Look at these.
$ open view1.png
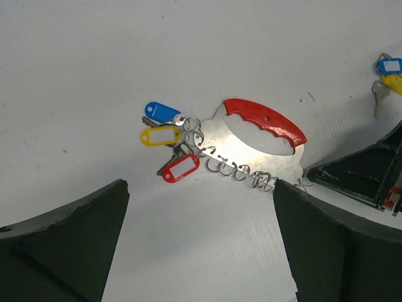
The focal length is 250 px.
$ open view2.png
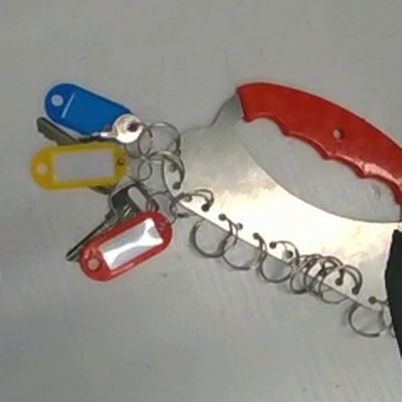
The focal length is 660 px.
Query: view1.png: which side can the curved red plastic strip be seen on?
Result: Right
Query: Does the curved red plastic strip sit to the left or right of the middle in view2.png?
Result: Right
